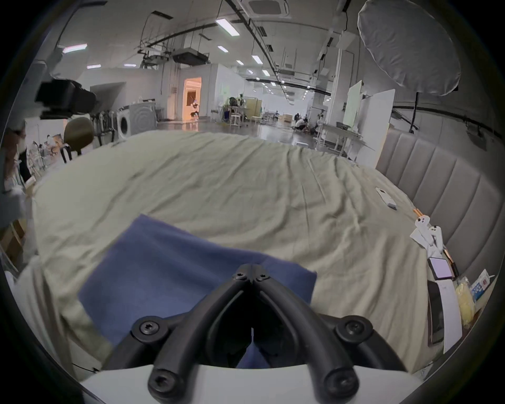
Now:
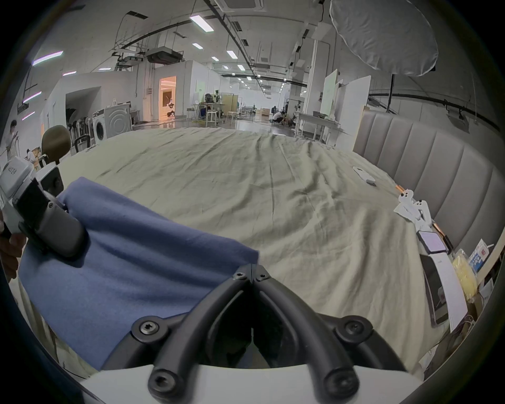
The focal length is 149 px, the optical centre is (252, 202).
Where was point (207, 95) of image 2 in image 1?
[232, 99]
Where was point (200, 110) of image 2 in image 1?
[224, 112]
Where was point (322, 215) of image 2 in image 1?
[349, 240]
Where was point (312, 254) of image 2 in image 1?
[340, 276]
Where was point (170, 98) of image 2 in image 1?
[194, 99]
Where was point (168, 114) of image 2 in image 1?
[192, 114]
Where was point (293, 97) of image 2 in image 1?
[316, 105]
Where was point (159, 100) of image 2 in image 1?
[184, 100]
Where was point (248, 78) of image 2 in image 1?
[273, 83]
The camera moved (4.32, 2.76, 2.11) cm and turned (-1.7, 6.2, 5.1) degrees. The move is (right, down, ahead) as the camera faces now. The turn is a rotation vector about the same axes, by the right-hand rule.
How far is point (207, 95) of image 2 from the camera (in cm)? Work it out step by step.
Same point in image 1: (232, 99)
Lens distortion: too large to triangulate
Estimated depth ~ 511.0 cm
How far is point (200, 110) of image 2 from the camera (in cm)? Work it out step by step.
Same point in image 1: (224, 112)
Lens distortion: too large to triangulate
Estimated depth ~ 527.5 cm
